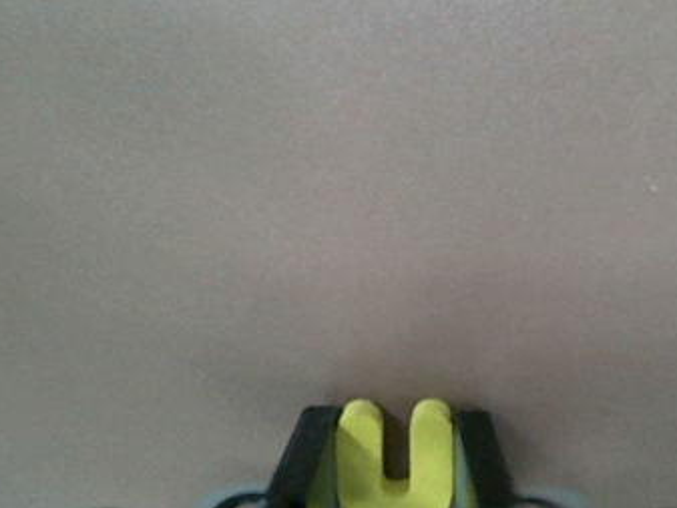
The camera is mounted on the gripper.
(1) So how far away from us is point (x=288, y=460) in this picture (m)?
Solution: 0.144 m.
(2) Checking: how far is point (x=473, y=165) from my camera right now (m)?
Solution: 0.151 m.
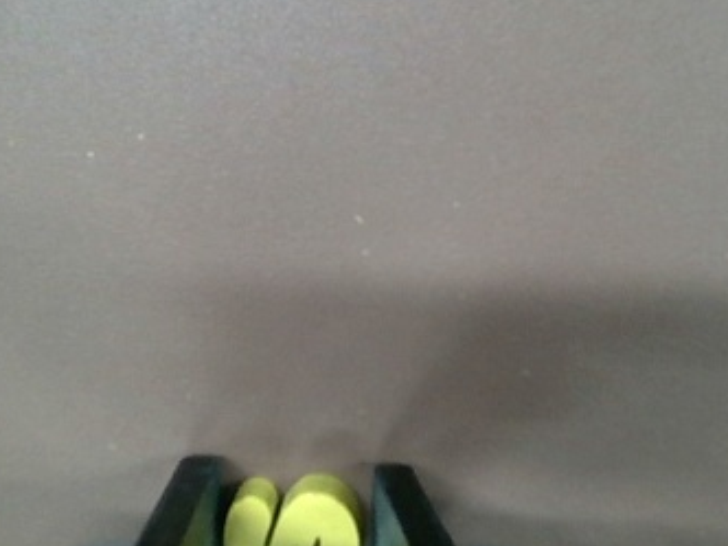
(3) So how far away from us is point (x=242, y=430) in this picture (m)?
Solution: 0.161 m.
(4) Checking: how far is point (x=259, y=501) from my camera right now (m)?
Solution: 0.154 m.
